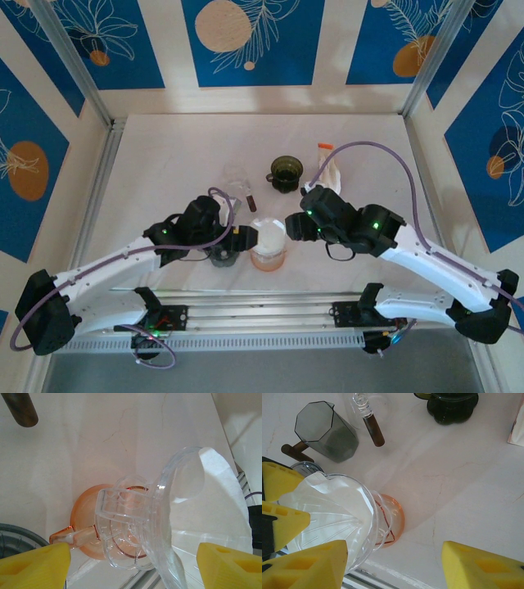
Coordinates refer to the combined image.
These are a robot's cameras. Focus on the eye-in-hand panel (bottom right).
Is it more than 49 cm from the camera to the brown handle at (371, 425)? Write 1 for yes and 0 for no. 0
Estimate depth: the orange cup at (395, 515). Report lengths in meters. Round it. 0.32 m
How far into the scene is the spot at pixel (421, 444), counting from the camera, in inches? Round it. 13 in
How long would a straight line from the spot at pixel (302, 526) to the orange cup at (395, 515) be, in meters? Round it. 0.18 m
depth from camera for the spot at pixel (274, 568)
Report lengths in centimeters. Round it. 6 cm
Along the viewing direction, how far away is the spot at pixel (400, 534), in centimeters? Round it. 31 cm
